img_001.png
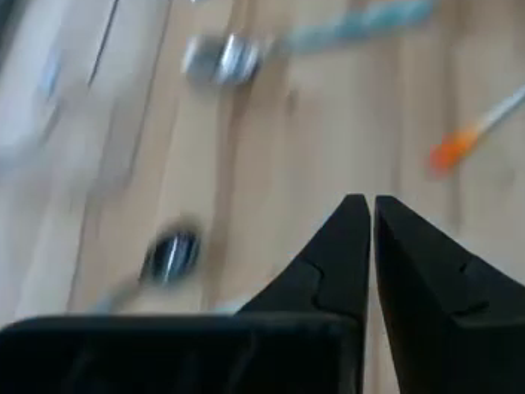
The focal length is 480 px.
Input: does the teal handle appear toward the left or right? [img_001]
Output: Right.
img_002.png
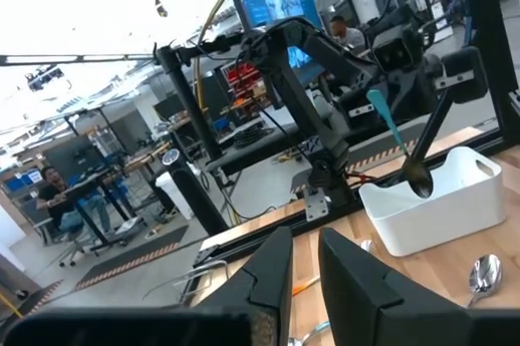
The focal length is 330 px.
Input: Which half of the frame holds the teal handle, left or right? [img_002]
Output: Right.
